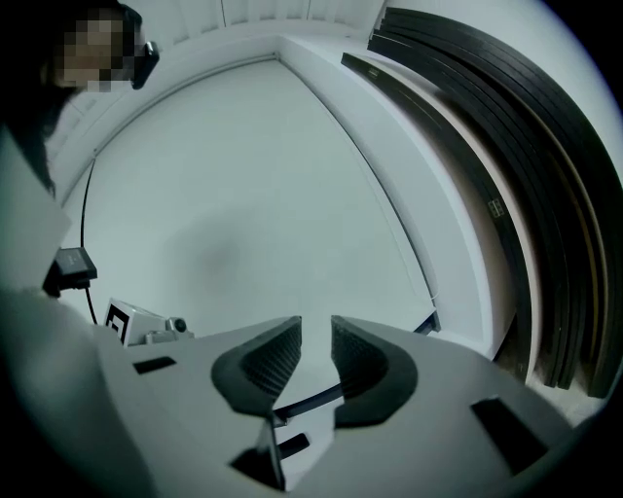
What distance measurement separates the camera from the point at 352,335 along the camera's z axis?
0.241 feet

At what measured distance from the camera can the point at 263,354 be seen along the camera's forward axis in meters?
0.061

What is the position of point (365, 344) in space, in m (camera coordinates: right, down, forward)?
(0.027, 0.049, 0.062)

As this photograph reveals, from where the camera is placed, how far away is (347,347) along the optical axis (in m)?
0.079

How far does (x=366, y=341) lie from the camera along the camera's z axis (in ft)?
0.204

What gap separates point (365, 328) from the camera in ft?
0.252

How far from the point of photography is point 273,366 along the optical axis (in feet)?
0.226

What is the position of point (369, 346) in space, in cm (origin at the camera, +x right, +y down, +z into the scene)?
(2.8, 4.8, 6.0)

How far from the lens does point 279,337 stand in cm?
7.7

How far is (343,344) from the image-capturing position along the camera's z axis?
84mm

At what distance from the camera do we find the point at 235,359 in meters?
0.046
